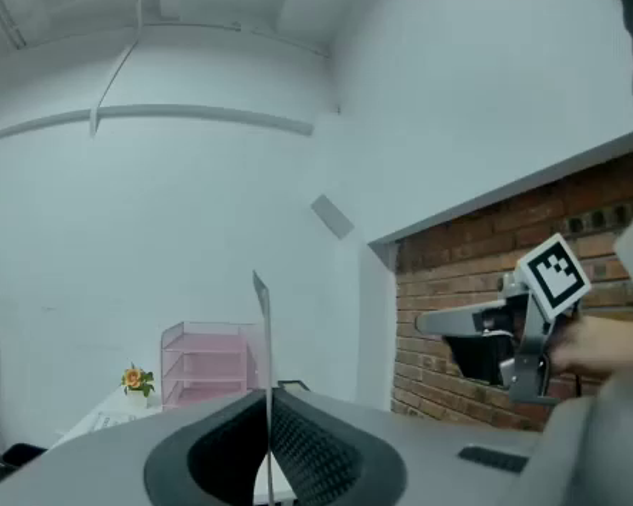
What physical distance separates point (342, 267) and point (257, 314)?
46.7 cm

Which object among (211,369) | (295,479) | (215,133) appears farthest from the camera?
(215,133)

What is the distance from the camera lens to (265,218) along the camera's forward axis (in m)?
0.989

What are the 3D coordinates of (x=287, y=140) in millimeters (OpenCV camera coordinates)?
(-142, -632, 1157)

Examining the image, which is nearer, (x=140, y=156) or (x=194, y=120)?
(x=140, y=156)

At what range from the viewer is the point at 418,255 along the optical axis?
0.916 metres

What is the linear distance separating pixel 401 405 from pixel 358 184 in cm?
103.5

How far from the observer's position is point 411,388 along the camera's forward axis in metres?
0.786

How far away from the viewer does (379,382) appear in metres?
0.874

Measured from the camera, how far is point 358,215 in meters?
1.026

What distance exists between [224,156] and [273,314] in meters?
0.804

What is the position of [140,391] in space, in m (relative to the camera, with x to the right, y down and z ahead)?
(-0.517, 0.407, 0.419)

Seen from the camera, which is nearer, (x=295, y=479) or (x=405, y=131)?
(x=295, y=479)

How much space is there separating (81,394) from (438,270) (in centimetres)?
157.1

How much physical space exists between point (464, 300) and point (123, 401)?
3.972ft

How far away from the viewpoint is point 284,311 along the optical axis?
3.023ft

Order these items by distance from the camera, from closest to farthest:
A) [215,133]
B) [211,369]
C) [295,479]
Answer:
[295,479]
[211,369]
[215,133]

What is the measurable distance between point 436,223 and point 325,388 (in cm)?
85.6

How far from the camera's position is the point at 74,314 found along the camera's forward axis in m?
0.517

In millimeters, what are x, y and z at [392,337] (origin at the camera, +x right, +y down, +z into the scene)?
(365, 376, 950)

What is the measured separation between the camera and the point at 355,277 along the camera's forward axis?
967 millimetres

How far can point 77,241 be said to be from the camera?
0.588 metres

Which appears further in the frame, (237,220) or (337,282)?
(337,282)
